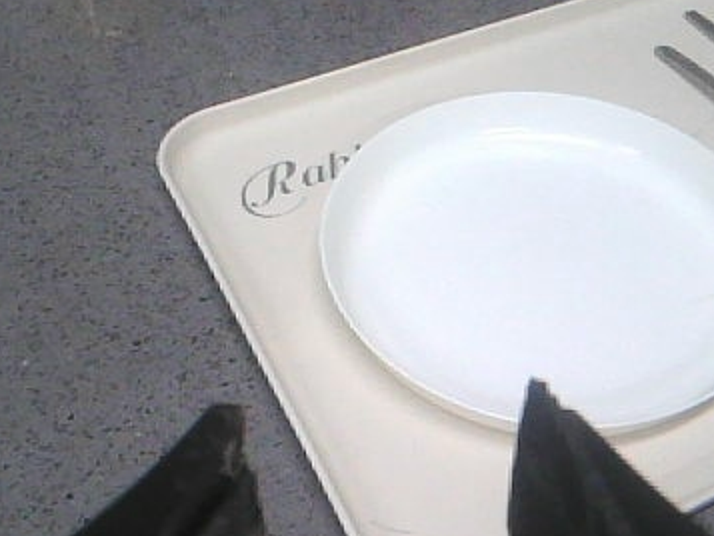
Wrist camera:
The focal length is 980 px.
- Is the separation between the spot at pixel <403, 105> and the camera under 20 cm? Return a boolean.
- false
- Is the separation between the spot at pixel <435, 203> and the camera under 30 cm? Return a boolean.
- false
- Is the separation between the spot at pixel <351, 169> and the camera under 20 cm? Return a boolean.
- false
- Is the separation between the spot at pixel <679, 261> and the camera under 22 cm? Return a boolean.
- false
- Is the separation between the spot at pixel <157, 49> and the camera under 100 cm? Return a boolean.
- true
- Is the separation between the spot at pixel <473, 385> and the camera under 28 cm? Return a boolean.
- false
